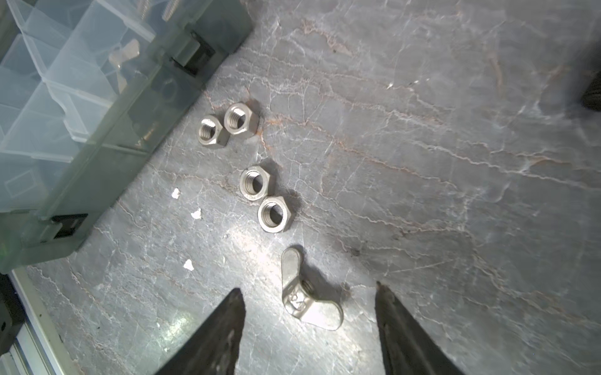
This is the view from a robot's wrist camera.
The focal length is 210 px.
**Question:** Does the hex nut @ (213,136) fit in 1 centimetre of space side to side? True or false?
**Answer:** False

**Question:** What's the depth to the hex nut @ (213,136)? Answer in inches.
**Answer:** 6.6 inches, roughly.

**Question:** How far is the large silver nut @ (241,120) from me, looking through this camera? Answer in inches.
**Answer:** I'd say 6.9 inches.

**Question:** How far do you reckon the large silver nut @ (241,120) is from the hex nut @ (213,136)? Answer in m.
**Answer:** That's roughly 0.025 metres.

